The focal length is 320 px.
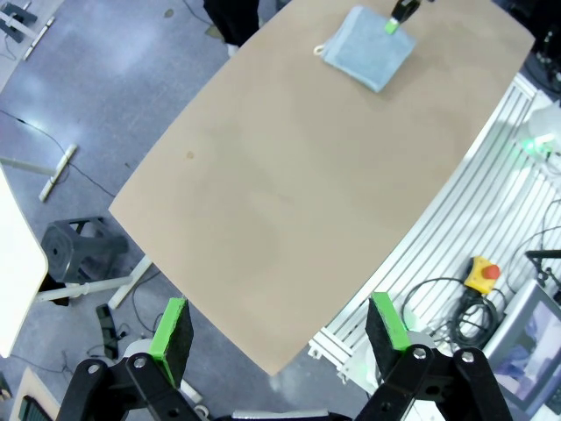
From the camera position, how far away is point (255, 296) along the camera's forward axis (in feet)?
2.272

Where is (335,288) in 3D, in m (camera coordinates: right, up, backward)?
(0.118, -0.153, -0.666)

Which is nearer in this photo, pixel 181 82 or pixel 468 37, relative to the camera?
pixel 468 37

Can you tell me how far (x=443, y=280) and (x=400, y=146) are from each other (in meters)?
0.373

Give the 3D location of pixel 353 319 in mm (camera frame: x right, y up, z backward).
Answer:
(191, -269, -789)

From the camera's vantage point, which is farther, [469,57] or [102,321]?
[102,321]

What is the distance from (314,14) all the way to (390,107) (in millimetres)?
329

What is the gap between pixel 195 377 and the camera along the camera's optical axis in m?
1.624

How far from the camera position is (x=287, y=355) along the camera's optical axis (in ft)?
2.200

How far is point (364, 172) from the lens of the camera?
0.675 metres

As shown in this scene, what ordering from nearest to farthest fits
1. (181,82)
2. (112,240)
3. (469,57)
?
(469,57)
(112,240)
(181,82)

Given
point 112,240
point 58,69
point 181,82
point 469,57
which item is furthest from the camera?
point 58,69

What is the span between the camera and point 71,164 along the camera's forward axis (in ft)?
6.126

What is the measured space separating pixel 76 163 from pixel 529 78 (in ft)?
10.012

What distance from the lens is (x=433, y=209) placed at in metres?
0.775

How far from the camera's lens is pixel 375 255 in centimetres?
65.8

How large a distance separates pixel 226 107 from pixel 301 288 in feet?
1.515

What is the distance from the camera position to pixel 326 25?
71.2 centimetres

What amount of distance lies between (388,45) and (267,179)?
0.425 meters

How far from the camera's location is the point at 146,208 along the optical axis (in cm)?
75.3

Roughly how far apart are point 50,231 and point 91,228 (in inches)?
15.52

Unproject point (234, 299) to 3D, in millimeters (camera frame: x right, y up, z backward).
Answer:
(-104, -187, -700)

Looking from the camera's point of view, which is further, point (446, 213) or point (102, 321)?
point (102, 321)
